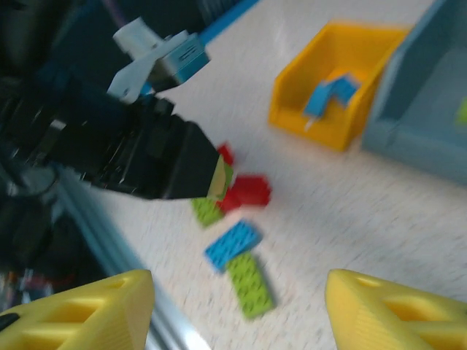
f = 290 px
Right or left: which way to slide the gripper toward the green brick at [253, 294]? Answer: Right.
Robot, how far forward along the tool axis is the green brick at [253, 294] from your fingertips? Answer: 14.3 centimetres.
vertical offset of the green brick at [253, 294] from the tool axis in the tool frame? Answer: Down: 16.7 centimetres.
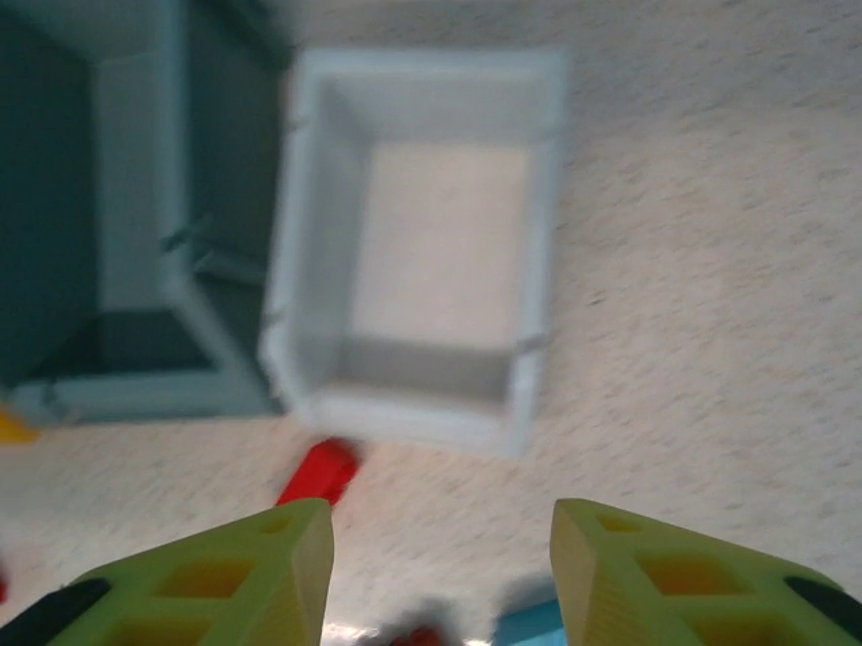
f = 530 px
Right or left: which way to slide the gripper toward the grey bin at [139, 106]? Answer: Left.
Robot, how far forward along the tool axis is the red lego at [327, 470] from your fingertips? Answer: 14.7 centimetres.
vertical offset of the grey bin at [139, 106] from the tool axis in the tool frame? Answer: Up: 5.1 centimetres.
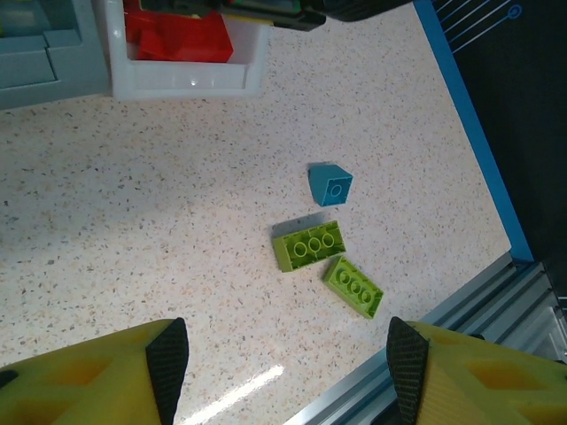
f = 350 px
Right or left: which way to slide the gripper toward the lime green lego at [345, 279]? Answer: Right.
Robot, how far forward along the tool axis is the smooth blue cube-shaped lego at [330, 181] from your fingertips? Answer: 25.2 centimetres.
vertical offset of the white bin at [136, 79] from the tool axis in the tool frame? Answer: Up: 4.6 centimetres.
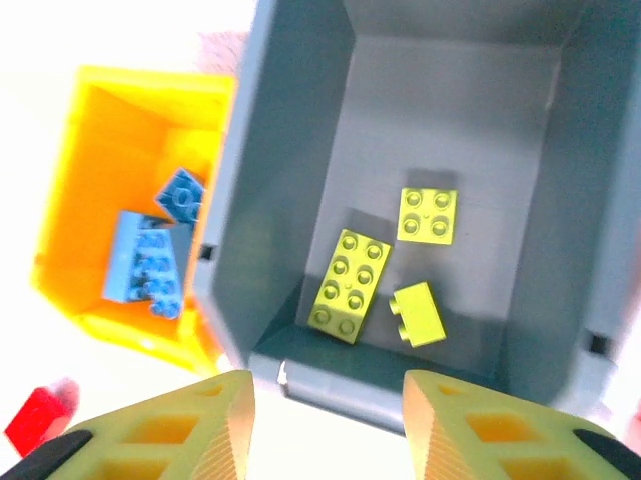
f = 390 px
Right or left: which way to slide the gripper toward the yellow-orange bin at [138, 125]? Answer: Left.
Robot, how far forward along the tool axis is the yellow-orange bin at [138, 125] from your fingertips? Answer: 21.6 centimetres.
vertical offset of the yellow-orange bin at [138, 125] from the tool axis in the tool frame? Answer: Up: 2.6 centimetres.
